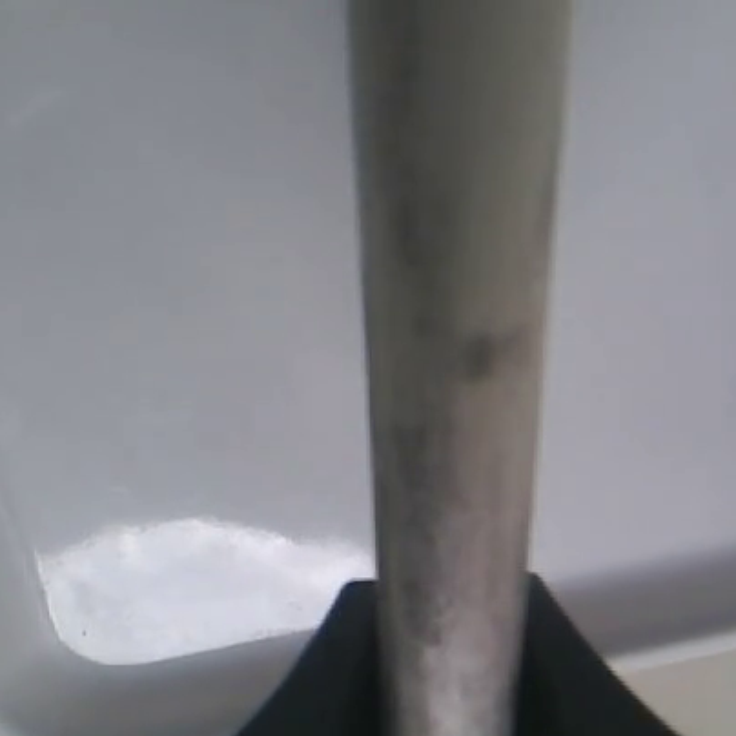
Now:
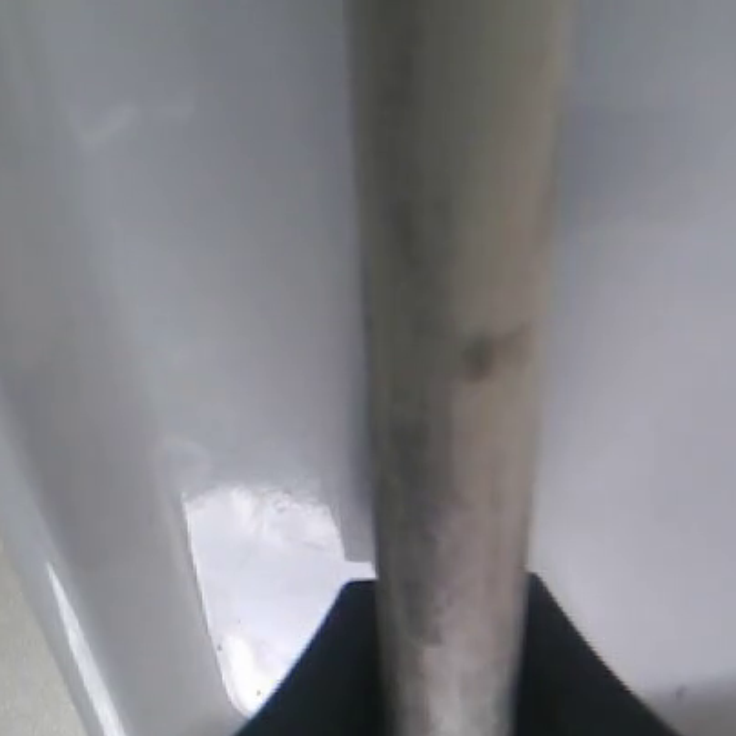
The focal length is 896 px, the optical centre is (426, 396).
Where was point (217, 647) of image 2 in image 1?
[45, 592]
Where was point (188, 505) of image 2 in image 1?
[4, 455]
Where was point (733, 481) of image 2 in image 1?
hidden
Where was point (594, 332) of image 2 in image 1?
[343, 291]
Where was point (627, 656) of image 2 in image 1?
hidden
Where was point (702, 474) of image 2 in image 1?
hidden
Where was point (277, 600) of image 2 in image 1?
[94, 541]
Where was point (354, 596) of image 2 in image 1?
on the gripper
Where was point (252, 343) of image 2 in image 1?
[50, 307]
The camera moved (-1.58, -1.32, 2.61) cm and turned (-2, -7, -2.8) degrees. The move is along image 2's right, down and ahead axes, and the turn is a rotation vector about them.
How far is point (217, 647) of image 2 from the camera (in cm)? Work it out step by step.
Same point in image 1: (45, 592)
Lens distortion: small
Without the rotation = (45, 592) rotated by (2, 7, 2.8) degrees = (163, 537)
Parallax in y = 537 − 647 = -110 px
Pixels from centre = 537 − 396 = 141 px
Depth = (focal length × move down − pixels from centre × move ahead) / parallax = (896 × (-1.32) − 141 × 2.61) / (-110) = (-1182.72 − 368.01) / (-110) = -1550.73 / (-110) = 14.1 cm
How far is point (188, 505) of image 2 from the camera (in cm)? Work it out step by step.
Same point in image 1: (4, 455)
Lens distortion: small
Without the rotation = (4, 455) rotated by (2, 7, 2.8) degrees = (130, 404)
Parallax in y = 404 − 505 = -101 px
Pixels from centre = 404 − 396 = 8 px
Depth = (focal length × move down − pixels from centre × move ahead) / parallax = (896 × (-1.32) − 8 × 2.61) / (-101) = (-1182.72 − 20.88) / (-101) = -1203.6 / (-101) = 11.9 cm
